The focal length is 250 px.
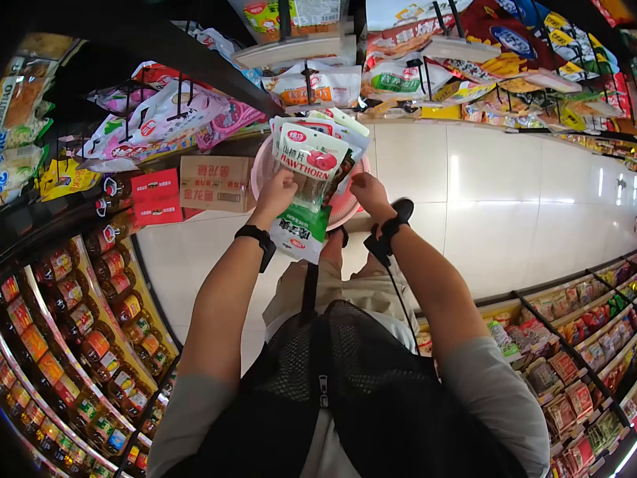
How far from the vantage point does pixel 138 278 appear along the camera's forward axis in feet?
4.325

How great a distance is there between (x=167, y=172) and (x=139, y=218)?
1.099 ft

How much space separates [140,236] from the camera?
1387 mm

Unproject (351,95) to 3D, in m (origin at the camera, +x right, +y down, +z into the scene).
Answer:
(0.087, -0.408, 0.605)

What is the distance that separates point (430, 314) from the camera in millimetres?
337

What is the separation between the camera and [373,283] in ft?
2.222

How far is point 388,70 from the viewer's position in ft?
1.679

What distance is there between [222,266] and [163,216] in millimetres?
1021

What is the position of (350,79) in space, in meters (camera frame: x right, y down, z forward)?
(0.074, -0.401, 0.519)

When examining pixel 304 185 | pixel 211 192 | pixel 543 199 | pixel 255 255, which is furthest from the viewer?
pixel 543 199

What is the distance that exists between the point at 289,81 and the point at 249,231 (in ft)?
1.335

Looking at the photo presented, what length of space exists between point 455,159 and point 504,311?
1174 millimetres

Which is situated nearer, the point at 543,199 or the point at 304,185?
the point at 304,185

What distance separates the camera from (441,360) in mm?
253

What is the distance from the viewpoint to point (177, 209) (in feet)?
3.536

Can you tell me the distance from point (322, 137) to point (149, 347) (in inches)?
67.09

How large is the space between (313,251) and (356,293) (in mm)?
154

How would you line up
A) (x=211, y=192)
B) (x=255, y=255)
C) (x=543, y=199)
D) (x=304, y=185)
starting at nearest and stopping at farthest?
1. (x=255, y=255)
2. (x=304, y=185)
3. (x=211, y=192)
4. (x=543, y=199)

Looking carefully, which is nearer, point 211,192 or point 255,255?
point 255,255

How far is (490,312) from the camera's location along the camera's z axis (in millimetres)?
1385

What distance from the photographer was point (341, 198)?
771 mm

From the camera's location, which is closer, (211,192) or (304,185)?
(304,185)

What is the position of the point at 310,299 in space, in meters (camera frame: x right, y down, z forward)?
(-0.020, 0.143, 0.571)
